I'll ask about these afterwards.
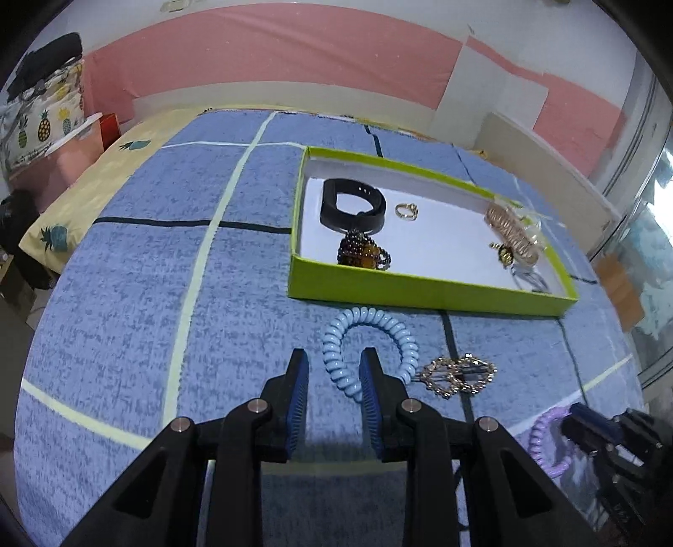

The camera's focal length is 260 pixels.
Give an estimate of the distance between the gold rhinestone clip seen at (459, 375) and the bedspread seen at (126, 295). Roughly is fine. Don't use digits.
Twenty-one centimetres
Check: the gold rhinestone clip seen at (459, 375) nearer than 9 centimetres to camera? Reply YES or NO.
NO
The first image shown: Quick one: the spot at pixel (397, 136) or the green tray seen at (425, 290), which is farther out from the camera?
The spot at pixel (397, 136)
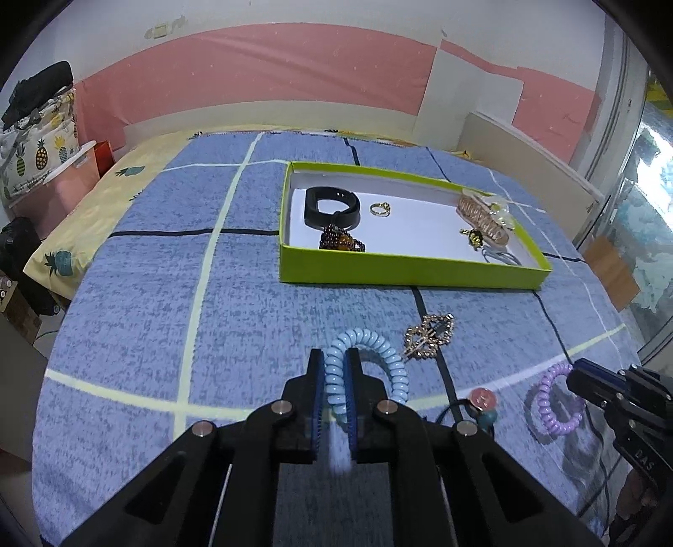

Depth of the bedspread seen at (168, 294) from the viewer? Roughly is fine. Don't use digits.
Sixteen centimetres
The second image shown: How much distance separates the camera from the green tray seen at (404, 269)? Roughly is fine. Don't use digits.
Eighteen centimetres
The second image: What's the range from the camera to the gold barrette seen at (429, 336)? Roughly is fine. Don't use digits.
Seventeen centimetres
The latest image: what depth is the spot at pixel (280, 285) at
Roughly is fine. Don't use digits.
Eighteen centimetres
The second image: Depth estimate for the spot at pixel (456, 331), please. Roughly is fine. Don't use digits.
Eighteen centimetres
